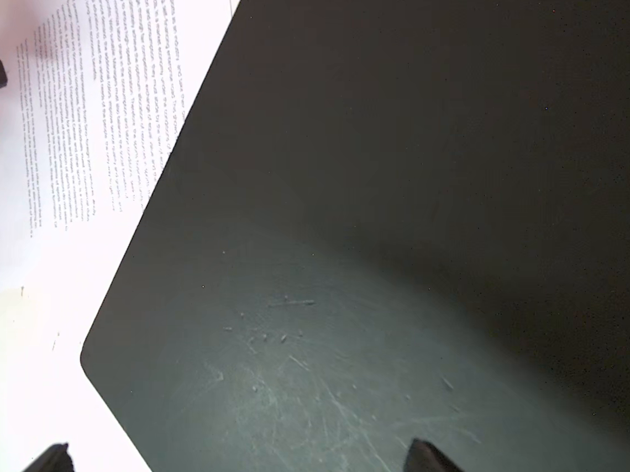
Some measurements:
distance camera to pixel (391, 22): 15.6 cm.
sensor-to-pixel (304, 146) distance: 16.8 cm.
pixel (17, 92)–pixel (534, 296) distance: 34.7 cm.
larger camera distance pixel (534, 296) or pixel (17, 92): Pixel (17, 92).
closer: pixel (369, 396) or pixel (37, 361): Pixel (369, 396).
